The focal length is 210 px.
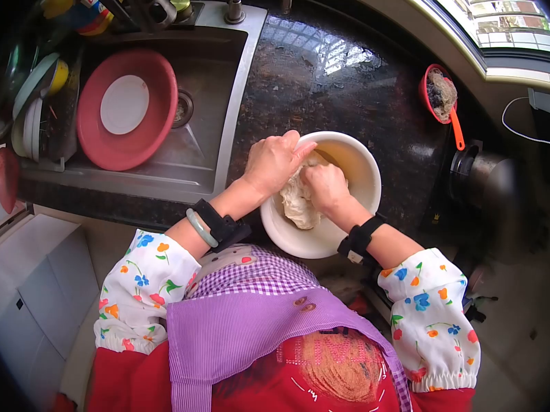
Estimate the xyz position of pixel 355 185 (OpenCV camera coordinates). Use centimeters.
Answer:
(16.7, -4.3, 41.6)

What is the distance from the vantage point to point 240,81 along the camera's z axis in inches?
13.85

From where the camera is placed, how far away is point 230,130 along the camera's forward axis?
38.3 cm

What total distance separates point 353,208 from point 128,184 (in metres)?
0.465

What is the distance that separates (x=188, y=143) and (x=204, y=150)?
0.176 feet

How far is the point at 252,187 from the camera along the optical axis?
0.287m

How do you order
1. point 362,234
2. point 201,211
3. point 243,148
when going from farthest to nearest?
point 243,148 > point 362,234 > point 201,211

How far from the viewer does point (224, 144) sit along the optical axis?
1.279 feet

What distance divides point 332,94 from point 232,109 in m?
0.211

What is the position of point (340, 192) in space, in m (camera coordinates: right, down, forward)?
(0.110, -0.024, 0.345)

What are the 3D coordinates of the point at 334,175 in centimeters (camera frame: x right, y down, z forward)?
(10.5, -5.3, 35.8)

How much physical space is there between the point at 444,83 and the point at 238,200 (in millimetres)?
574

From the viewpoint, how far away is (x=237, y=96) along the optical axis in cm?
36.2

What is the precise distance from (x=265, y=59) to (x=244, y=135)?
0.162 m

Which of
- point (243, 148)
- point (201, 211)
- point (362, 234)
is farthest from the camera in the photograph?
point (243, 148)

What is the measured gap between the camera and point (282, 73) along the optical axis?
357 mm

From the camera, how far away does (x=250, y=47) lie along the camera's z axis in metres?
0.328

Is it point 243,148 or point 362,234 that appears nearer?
point 362,234

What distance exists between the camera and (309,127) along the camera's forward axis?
0.408 m

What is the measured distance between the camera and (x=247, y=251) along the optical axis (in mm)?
398

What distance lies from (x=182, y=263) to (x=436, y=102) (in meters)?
0.638
